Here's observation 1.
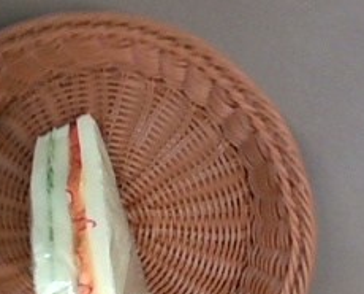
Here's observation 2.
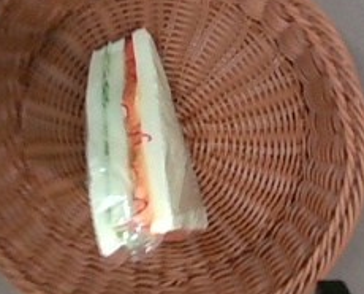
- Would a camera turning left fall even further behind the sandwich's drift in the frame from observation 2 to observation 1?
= no
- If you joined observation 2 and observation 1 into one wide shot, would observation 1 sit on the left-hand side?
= no
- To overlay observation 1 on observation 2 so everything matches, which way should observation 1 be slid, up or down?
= up
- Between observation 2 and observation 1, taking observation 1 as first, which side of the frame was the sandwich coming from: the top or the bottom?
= the bottom
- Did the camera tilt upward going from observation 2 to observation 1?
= yes
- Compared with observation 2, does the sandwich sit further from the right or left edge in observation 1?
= right
